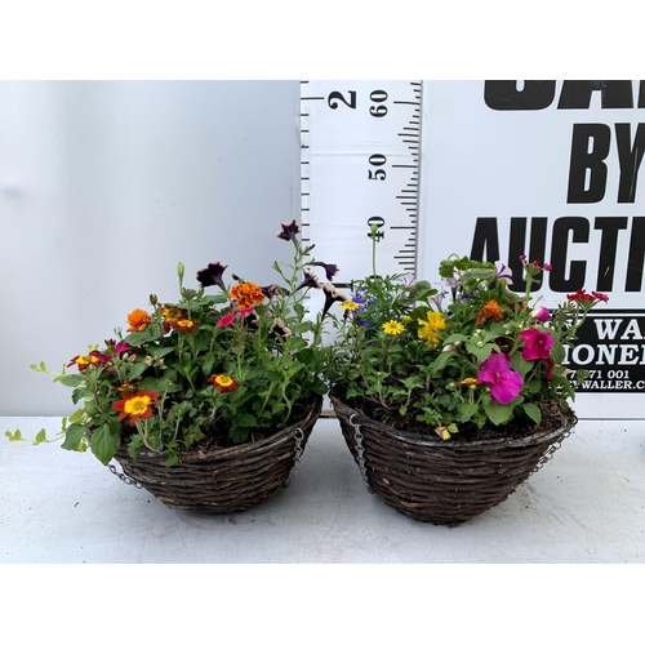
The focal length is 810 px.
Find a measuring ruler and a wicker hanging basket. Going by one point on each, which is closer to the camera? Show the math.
Measuring ruler: at (360, 173), depth ≈ 146.8 cm
Wicker hanging basket: at (441, 466), depth ≈ 107.4 cm
Depths: 107.4 < 146.8
Closer: wicker hanging basket
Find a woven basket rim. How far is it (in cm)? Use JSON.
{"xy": [440, 441], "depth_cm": 106.0}
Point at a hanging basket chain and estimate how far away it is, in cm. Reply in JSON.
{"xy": [360, 452], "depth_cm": 115.5}
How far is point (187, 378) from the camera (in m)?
1.127
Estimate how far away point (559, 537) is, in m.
1.175
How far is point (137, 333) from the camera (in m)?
1.131
